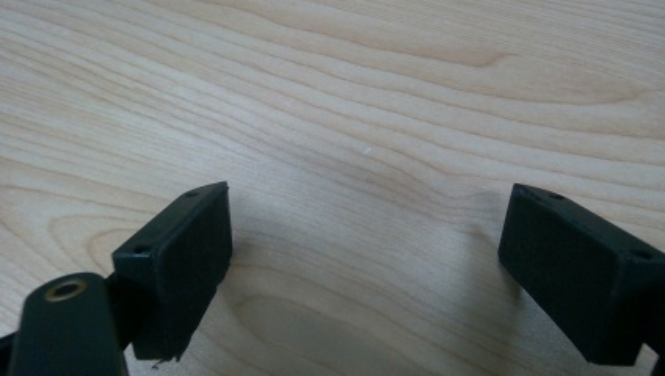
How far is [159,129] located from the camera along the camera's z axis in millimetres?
125

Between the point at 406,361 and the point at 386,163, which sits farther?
the point at 386,163

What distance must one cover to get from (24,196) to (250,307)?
87mm

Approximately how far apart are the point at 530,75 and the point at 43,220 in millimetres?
182

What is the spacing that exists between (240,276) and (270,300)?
1.1 cm

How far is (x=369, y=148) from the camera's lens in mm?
120

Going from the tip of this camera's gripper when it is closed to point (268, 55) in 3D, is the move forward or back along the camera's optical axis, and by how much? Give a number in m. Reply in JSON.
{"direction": "forward", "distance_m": 0.029}

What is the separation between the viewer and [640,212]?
0.353 ft

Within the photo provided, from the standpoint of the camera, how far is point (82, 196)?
0.11m

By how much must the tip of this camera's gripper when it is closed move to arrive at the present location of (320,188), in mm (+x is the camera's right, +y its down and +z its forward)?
(-13, -6, 0)

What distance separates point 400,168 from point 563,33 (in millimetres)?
101

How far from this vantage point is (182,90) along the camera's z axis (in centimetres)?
13.3

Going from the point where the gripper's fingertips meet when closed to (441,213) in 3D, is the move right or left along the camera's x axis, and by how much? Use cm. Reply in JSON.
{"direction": "right", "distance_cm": 2.6}

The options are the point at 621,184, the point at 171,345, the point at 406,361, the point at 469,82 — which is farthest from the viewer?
the point at 469,82

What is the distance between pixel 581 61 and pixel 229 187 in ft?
0.48

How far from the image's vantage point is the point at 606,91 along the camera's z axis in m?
0.13

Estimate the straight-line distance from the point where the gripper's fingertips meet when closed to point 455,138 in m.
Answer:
0.04

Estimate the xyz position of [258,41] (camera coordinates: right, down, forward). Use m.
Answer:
(-0.032, -0.063, 0.145)

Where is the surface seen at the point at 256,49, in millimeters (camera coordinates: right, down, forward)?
(-32, -58, 143)

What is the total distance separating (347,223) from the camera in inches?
4.21

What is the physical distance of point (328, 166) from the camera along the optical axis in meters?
0.12

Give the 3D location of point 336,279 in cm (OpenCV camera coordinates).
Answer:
(0.1, 2.7, 9.9)

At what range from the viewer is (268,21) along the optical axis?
0.15 meters

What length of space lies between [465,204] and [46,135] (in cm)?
15.0

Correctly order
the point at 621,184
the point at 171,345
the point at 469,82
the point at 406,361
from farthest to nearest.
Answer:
the point at 469,82 > the point at 621,184 > the point at 406,361 > the point at 171,345

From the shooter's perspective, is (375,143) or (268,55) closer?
(375,143)

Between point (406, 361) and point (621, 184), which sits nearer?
point (406, 361)
